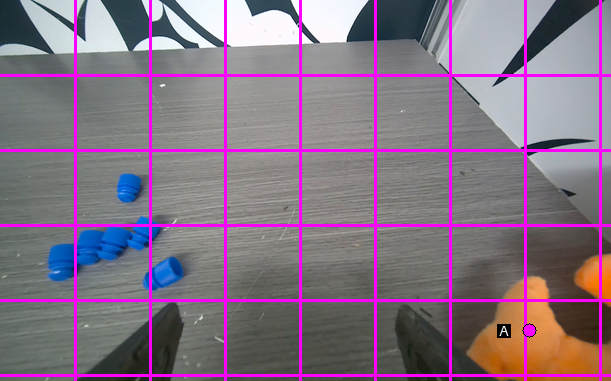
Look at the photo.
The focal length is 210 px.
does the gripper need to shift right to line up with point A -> Yes.
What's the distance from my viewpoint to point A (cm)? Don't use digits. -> Nine centimetres.
